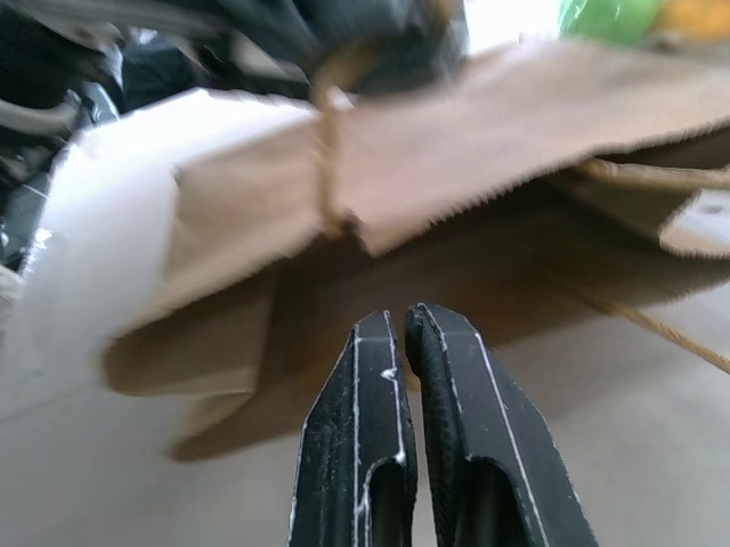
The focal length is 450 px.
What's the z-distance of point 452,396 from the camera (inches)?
Roughly 2.5 in from the viewpoint.
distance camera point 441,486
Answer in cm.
The depth is 6.2 cm.
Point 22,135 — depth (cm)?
Approximately 22.7 cm.
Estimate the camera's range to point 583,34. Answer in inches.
Estimated at 13.0 in.
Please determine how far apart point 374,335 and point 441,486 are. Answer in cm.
approx 2.6 cm
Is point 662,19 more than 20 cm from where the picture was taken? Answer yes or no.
yes
